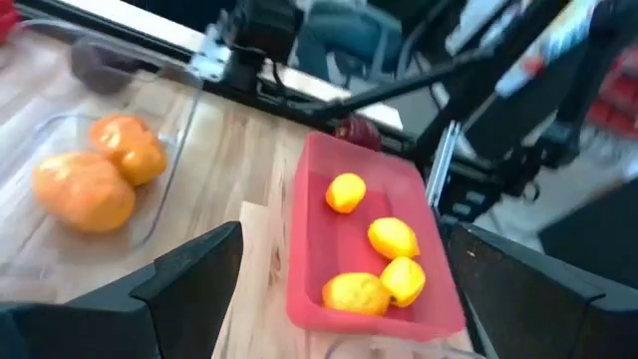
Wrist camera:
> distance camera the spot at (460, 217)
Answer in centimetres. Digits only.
73.2
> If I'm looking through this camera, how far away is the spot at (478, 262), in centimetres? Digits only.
9.2
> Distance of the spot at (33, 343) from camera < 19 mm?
nope
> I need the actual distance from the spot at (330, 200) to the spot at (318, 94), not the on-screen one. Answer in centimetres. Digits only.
29.7
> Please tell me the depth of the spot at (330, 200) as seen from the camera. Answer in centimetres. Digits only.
44.4
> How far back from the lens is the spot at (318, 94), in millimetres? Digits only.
658
